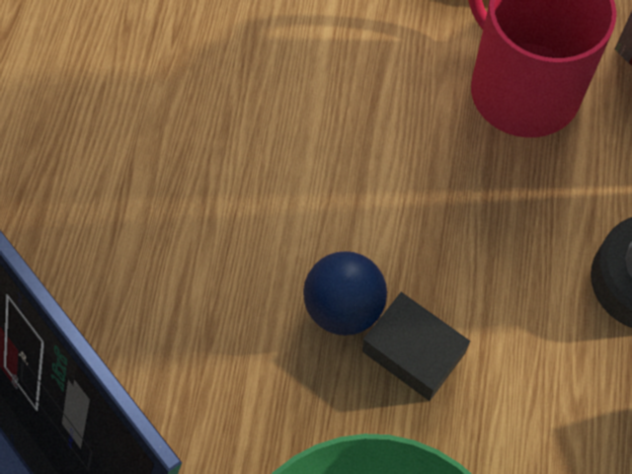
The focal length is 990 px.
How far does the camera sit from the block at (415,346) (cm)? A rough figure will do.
About 65 cm
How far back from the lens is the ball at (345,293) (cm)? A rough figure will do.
About 64 cm
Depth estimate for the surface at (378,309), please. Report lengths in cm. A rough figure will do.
About 65 cm
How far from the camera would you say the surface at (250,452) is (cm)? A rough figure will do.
About 65 cm
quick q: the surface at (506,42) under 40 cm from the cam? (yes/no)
No
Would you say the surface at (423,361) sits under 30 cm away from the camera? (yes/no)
No
